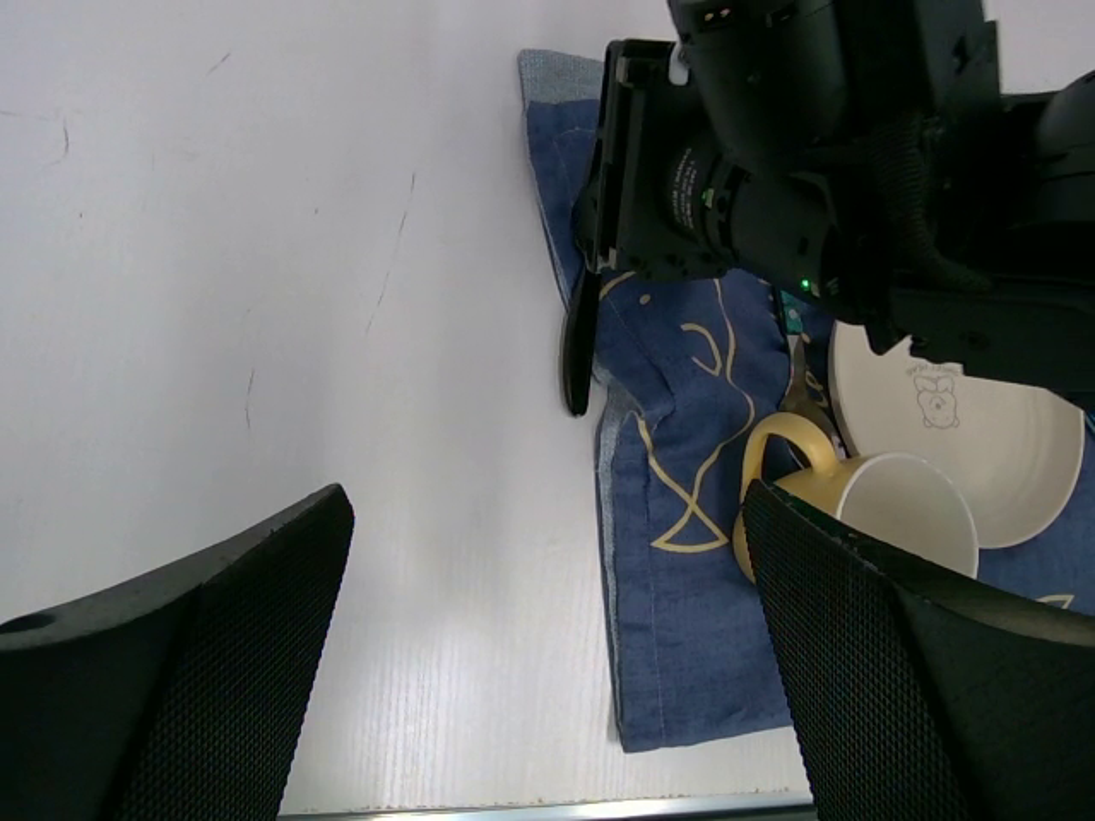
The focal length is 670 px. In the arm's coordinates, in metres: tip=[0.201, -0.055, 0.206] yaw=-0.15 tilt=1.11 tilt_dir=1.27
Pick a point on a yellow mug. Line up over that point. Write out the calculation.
Yellow mug: pixel (899, 500)
Spot straight below the gripper: (445, 529)
Offset right in the picture ≈ 0.210 m
Offset up in the picture ≈ 0.010 m
Picture right, in the arm's axes = (cos(yaw), sin(yaw)) = (cos(-0.15), sin(-0.15)) = (0.989, -0.149)
Picture up, in the arm's axes = (-sin(yaw), cos(yaw)) = (0.149, 0.989)
Move = offset right * picture right + offset up * picture up = 0.210 * (0.989, -0.149) + 0.010 * (0.149, 0.989) = (0.209, -0.021) m
Target = tip + move = (0.201, -0.055) + (0.209, -0.021) = (0.410, -0.076) m
Length of the move = sqrt(0.209^2 + (-0.021)^2) = 0.210 m
Lined up to begin with (within 0.02 m)? 0.210 >= 0.02, so no
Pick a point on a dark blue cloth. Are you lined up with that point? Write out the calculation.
Dark blue cloth: pixel (693, 366)
Spot straight below the gripper: (445, 529)
Offset right in the picture ≈ 0.121 m
Offset up in the picture ≈ 0.081 m
Picture right, in the arm's axes = (cos(yaw), sin(yaw)) = (cos(-0.15), sin(-0.15)) = (0.989, -0.149)
Picture up, in the arm's axes = (-sin(yaw), cos(yaw)) = (0.149, 0.989)
Move = offset right * picture right + offset up * picture up = 0.121 * (0.989, -0.149) + 0.081 * (0.149, 0.989) = (0.132, 0.062) m
Target = tip + move = (0.201, -0.055) + (0.132, 0.062) = (0.333, 0.007) m
Length of the move = sqrt(0.132^2 + 0.062^2) = 0.146 m
Lined up (within 0.02 m)? 0.146 >= 0.02, so no
